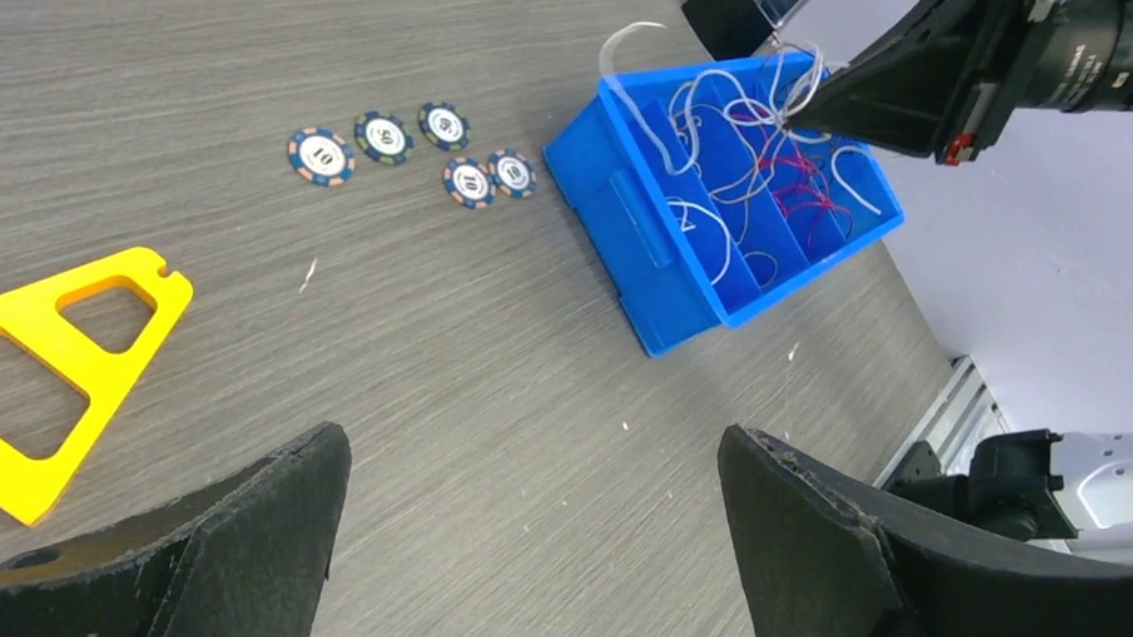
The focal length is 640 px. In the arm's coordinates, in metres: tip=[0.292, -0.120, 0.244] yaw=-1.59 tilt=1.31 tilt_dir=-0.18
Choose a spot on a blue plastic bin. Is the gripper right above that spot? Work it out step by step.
Blue plastic bin: at (618, 186)
Going straight down, the gripper lands at: (310, 538)
Offset right in the image ≈ 0.163 m
Offset up in the image ≈ 0.248 m
Image right, in the arm's axes = (cos(yaw), sin(yaw)) = (cos(-1.59), sin(-1.59)) = (-0.019, -1.000)
Image up, in the arm's axes = (-sin(yaw), cos(yaw)) = (1.000, -0.019)
Move = offset right × image right + offset up × image up = 0.163 × (-0.019, -1.000) + 0.248 × (1.000, -0.019) = (0.245, -0.168) m
New position = tip + move = (0.292, -0.120) + (0.245, -0.168) = (0.537, -0.288) m
Length of the move = √(0.245² + (-0.168)²) = 0.297 m
Lined up (within 0.02 m)? 0.297 ≥ 0.02, so no
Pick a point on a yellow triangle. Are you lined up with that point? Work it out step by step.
Yellow triangle: at (20, 481)
Going straight down, the gripper lands at: (310, 538)
Offset right in the image ≈ -0.124 m
Offset up in the image ≈ 0.014 m
Image right, in the arm's axes = (cos(yaw), sin(yaw)) = (cos(-1.59), sin(-1.59)) = (-0.019, -1.000)
Image up, in the arm's axes = (-sin(yaw), cos(yaw)) = (1.000, -0.019)
Move = offset right × image right + offset up × image up = -0.124 × (-0.019, -1.000) + 0.014 × (1.000, -0.019) = (0.016, 0.124) m
New position = tip + move = (0.292, -0.120) + (0.016, 0.124) = (0.308, 0.004) m
Length of the move = √(0.016² + 0.124²) = 0.125 m
Lined up (within 0.02 m)? 0.125 ≥ 0.02, so no
